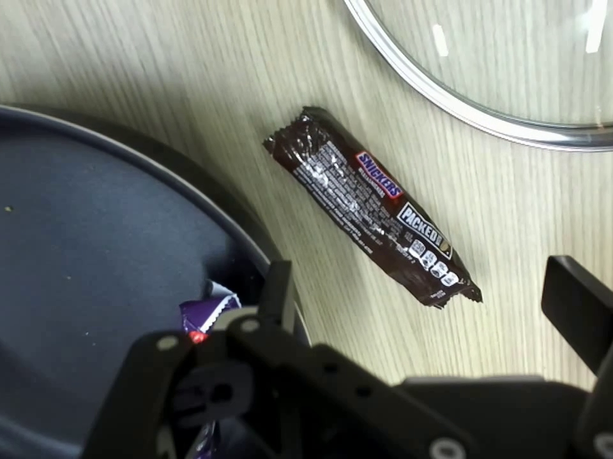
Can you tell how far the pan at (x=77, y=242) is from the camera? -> 26.7 cm.
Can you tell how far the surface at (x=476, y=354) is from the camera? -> 29.1 cm.
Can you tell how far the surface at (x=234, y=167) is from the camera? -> 24.7 cm.
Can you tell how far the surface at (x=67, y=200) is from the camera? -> 25.6 cm.
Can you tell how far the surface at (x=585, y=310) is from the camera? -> 12.9 cm.
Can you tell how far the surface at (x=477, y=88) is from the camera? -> 22.3 cm.
